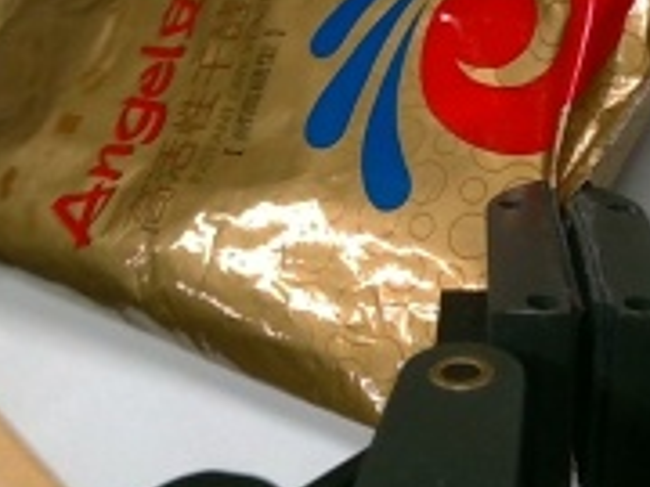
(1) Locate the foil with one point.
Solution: column 269, row 149
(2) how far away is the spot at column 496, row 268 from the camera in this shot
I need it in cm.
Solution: Approx. 8.1 cm.
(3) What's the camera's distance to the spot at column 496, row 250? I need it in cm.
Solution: Approx. 8.4 cm.
